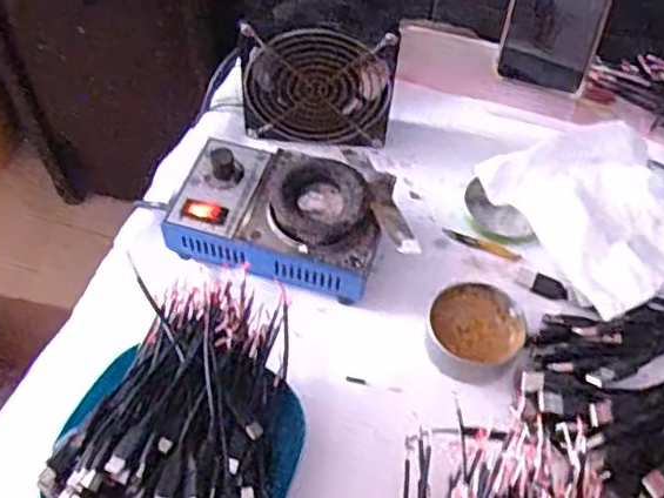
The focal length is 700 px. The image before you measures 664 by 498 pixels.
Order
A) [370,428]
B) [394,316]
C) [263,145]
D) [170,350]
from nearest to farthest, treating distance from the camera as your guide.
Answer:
[170,350] < [370,428] < [394,316] < [263,145]

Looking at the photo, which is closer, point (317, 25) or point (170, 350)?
point (170, 350)

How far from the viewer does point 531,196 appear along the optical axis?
0.547 metres

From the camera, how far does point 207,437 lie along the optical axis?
14.64 inches

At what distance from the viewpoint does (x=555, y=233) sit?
1.739 feet

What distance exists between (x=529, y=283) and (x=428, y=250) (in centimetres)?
7.7

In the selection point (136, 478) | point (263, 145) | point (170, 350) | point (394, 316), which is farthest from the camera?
point (263, 145)

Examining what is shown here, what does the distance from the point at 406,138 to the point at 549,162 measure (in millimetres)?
121

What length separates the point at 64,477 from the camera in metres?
0.356

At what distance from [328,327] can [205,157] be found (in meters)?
0.157

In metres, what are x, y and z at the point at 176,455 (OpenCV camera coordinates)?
(-0.081, 0.107, 0.361)

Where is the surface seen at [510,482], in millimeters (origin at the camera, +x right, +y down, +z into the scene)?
(96, 126, 381)

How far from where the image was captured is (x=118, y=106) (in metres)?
1.231

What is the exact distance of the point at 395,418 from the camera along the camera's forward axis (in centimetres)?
45.5

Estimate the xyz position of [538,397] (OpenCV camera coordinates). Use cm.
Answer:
(12.7, 9.2, 43.8)

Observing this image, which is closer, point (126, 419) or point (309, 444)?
point (126, 419)

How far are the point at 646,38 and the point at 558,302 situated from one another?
0.309m

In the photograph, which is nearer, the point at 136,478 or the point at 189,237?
the point at 136,478

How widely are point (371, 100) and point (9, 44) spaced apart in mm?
720

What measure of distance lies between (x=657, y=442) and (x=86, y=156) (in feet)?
3.587

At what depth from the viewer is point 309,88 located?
555 millimetres

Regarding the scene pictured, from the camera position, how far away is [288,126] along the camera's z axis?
0.582 meters

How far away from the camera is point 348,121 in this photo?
1.894 ft
